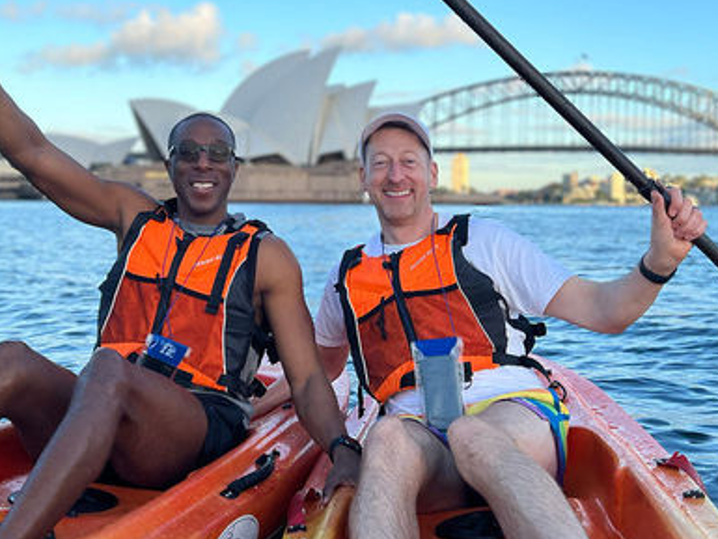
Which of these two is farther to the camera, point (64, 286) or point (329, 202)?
point (329, 202)

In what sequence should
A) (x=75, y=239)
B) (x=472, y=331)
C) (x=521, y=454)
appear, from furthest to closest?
(x=75, y=239) > (x=472, y=331) > (x=521, y=454)

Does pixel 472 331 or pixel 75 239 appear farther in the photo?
pixel 75 239

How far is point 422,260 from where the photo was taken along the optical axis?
299 cm

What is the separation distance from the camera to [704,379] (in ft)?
22.8

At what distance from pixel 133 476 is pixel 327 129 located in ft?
174

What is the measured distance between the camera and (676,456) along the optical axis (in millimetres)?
3037

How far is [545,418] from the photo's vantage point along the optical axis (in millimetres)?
2722

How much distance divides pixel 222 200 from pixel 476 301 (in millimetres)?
960

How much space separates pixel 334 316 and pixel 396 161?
64cm

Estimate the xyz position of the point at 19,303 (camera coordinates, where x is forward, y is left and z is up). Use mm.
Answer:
(11395, 4268, -423)

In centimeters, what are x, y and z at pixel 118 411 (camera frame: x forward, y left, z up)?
(243, 64, -38)

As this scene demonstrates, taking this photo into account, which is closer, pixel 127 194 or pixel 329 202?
pixel 127 194

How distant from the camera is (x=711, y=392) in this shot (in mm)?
6542

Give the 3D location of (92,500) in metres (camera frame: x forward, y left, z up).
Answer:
(2.98, 0.87, -0.75)

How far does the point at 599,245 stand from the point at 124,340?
75.9 feet

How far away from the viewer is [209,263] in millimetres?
3045

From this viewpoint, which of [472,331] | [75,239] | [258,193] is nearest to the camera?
[472,331]

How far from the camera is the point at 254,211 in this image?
4877 cm

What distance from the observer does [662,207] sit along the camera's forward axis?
270 cm

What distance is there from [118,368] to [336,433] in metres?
0.77

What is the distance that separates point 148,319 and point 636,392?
14.7ft

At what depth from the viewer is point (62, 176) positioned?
316 centimetres
